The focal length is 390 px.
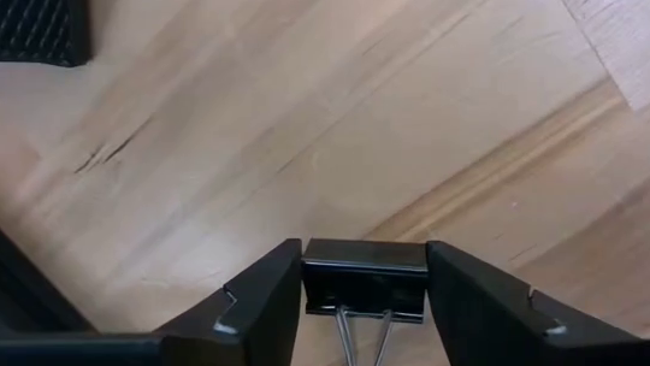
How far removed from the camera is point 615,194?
0.095 meters

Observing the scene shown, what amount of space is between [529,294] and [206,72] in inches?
3.65

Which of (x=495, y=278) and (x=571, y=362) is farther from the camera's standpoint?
(x=495, y=278)

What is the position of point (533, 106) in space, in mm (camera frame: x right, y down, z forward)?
(51, -19, 93)

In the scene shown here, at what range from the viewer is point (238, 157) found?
11.1 centimetres

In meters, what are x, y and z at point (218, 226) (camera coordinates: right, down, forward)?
(-0.032, 0.013, 0.120)

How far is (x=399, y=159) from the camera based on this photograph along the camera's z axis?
0.338ft

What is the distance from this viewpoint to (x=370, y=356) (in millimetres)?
125

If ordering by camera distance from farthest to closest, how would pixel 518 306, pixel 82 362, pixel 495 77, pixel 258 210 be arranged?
1. pixel 258 210
2. pixel 495 77
3. pixel 518 306
4. pixel 82 362

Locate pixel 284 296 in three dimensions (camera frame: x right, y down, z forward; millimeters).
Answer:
(-8, 23, 79)

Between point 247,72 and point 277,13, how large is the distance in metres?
0.017

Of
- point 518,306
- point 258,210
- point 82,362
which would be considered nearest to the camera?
point 82,362

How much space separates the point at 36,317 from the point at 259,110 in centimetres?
10.0

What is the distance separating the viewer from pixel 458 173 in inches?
3.98

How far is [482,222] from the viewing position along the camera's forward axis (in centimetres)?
10.4

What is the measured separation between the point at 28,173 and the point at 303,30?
0.330ft

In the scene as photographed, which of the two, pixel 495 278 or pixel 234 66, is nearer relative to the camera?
pixel 495 278

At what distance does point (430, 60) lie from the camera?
0.309ft

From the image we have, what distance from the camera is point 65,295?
0.456ft

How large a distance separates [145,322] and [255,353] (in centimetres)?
9.5

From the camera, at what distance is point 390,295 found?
0.104 m

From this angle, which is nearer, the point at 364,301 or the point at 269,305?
the point at 269,305
